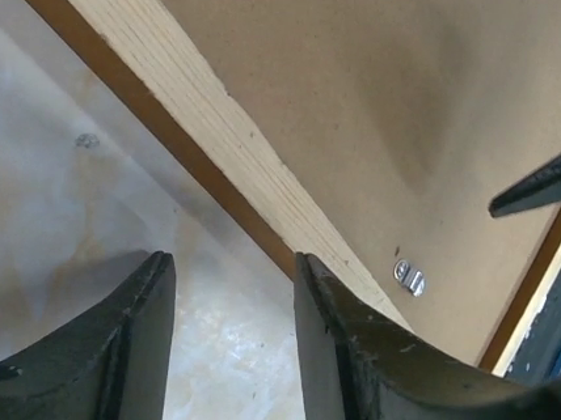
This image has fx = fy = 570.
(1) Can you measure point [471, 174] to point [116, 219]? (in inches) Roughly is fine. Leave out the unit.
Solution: 6
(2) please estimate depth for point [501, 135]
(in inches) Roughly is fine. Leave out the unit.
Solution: 10
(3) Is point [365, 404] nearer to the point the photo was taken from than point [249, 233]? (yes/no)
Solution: Yes
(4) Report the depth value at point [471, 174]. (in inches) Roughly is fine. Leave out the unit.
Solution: 9
